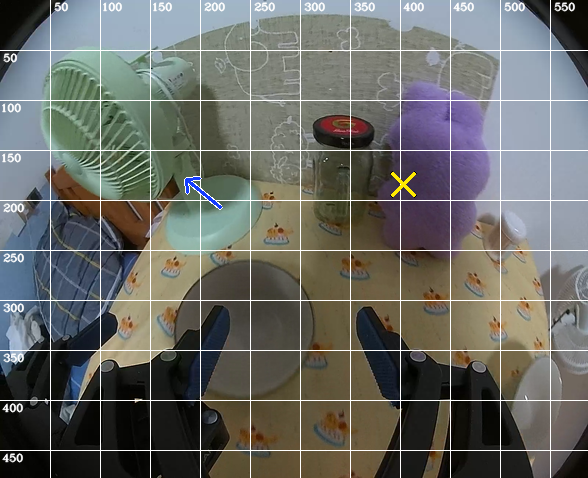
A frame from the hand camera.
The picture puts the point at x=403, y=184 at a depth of 23.8cm.
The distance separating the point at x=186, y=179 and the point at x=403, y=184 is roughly 28.8cm.
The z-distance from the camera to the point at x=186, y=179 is 28.7cm.
